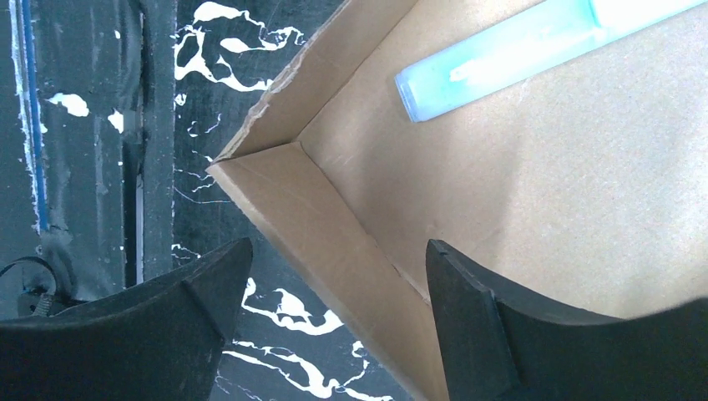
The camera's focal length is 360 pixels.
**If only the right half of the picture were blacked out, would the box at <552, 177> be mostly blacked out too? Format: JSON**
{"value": "yes"}

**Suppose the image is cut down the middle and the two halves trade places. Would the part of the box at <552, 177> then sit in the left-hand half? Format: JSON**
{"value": "yes"}

